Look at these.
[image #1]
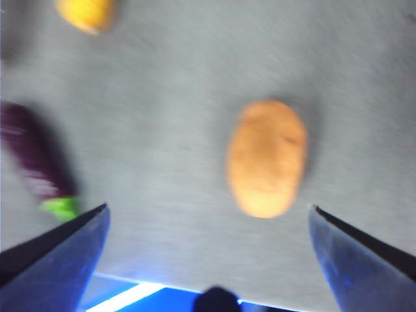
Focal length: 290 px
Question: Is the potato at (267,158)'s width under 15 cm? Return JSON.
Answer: {"value": true}

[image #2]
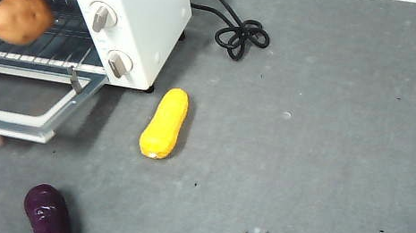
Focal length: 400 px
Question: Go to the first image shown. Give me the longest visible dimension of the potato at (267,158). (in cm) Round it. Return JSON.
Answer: {"value_cm": 9}

